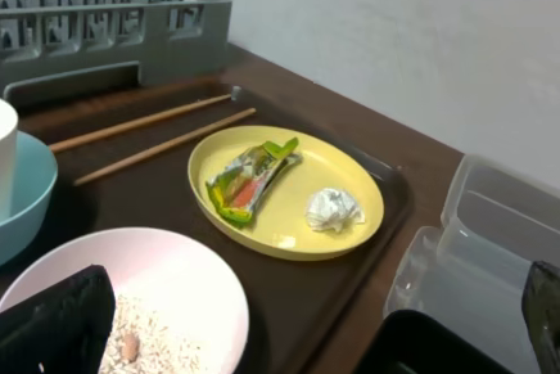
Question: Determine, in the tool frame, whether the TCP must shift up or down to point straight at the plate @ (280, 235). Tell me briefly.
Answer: The gripper should go down.

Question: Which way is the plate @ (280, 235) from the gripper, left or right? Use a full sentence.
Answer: To reach the plate @ (280, 235), the hand has to go left.

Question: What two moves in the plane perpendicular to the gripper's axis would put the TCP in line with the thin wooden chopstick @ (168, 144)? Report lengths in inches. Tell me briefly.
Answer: Go 5.5 in to the left and 3.8 in down.

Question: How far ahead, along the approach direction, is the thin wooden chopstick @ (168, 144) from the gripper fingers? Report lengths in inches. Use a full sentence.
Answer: Ignoring sideways offset, the thin wooden chopstick @ (168, 144) is ahead of the fingertips along the gripper's pointing direction by 11.9 in.

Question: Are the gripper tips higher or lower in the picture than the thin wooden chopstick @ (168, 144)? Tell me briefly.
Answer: The gripper tips are lower in the picture.

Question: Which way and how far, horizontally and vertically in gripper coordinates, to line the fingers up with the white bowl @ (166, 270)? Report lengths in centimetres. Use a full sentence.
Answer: The gripper should go 8.9 cm to the left and 10.3 cm down.

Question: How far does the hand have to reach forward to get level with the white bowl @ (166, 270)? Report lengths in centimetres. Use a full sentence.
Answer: In the gripper's forward direction, the gap from the tips to the white bowl @ (166, 270) measures 12.9 cm.

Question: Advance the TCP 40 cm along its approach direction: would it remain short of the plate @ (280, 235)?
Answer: No.

